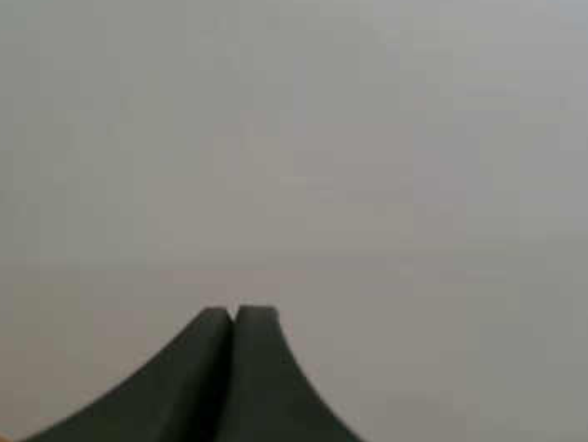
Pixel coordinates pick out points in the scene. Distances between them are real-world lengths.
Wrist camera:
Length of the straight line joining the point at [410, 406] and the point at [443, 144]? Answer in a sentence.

That's roughly 0.229 m.

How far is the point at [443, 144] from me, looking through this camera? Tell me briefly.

Looks like 0.362 m.

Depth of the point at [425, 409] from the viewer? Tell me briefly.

0.499 m from the camera.

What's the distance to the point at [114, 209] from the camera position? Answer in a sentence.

It's about 0.441 m away.

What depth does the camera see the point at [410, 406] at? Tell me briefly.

Roughly 0.501 m.

